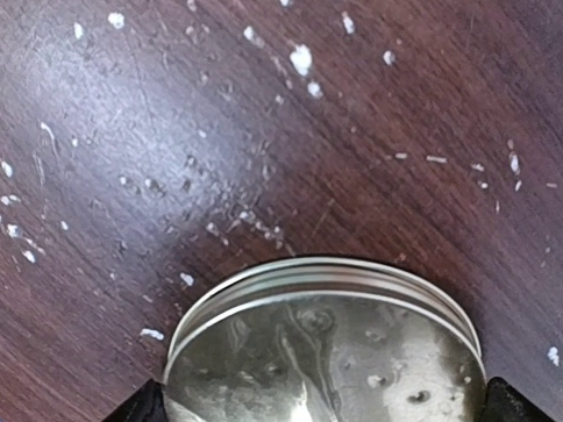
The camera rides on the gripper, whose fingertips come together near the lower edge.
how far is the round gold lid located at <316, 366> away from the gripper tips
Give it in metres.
0.021
